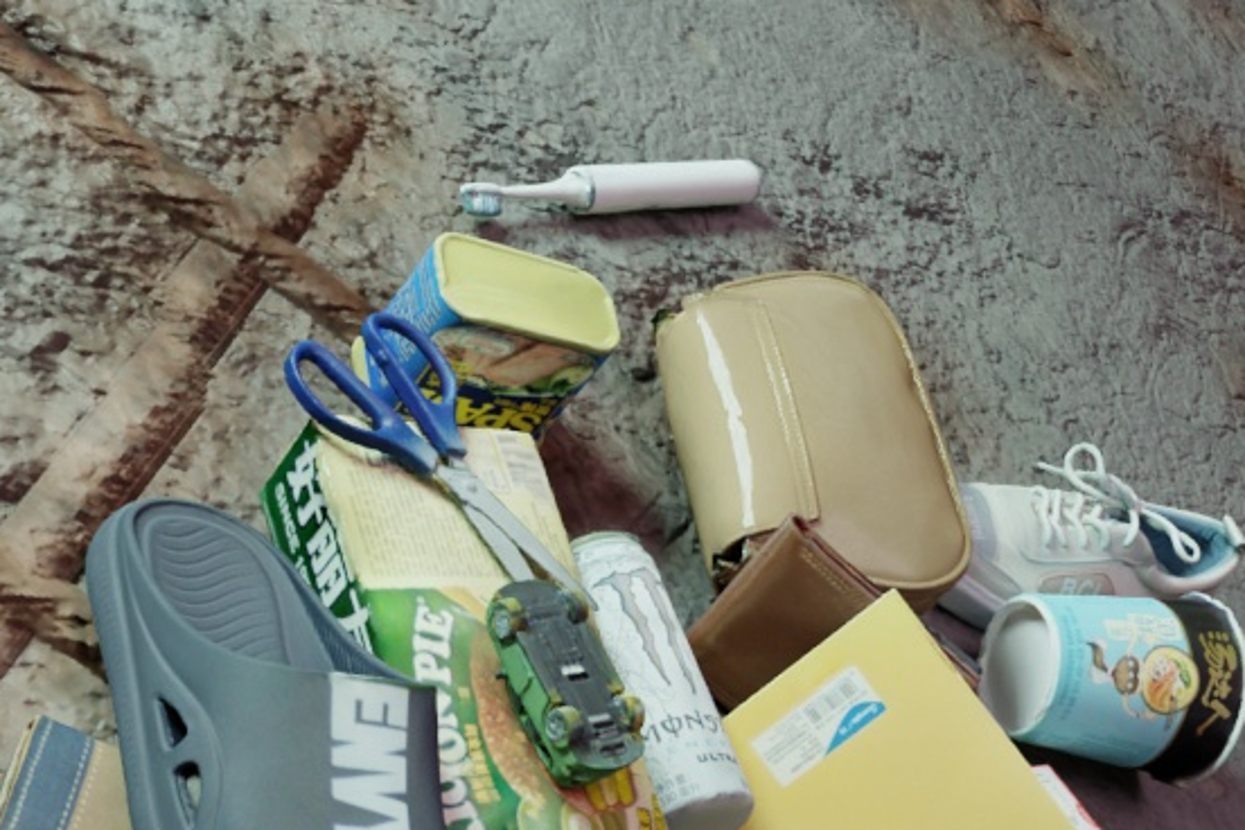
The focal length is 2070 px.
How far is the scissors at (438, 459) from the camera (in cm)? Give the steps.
Edges: (285, 362), (587, 600)
Real size across the line of sight ≈ 16.7 cm
Apparent size = √((587 - 285)² + (600 - 362)²) = 385 px
Depth = focal length · real size / apparent size = 2070 · 16.7 / 385 = 89.8 cm
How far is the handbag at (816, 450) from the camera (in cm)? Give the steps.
Edges: (721, 285), (721, 589)
Real size across the line of sight ≈ 15.9 cm
Apparent size = 589 - 285 = 304 px
Depth = focal length · real size / apparent size = 2070 · 15.9 / 304 = 108.3 cm
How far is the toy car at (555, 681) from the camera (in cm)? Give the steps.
Edges: (511, 582), (610, 775)
Real size across the line of sight ≈ 8.9 cm
Apparent size = √((610 - 511)² + (775 - 582)²) = 217 px
Depth = focal length · real size / apparent size = 2070 · 8.9 / 217 = 84.9 cm
